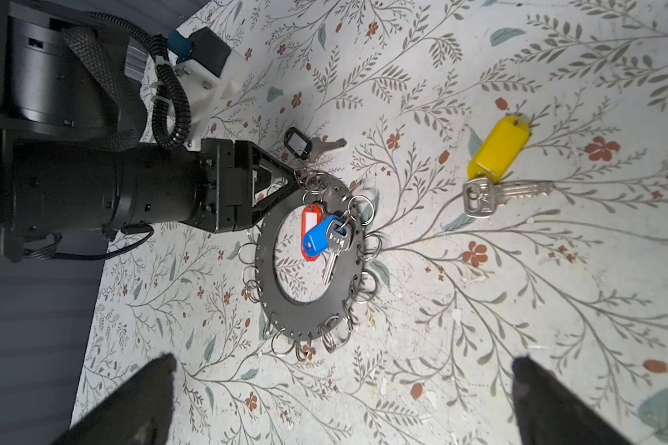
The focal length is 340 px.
Dragging a cursor across the photo from the right edge to the left edge, which would it pass first, the yellow-tagged key near (508, 138) or the red-tagged key near (311, 216)?
[a] the yellow-tagged key
[b] the red-tagged key
Answer: a
If a scanner swept across the photo starting from its right edge, which would it reach first, the red-tagged key near (311, 216) or the yellow-tagged key near (508, 138)?
[a] the red-tagged key
[b] the yellow-tagged key
Answer: b
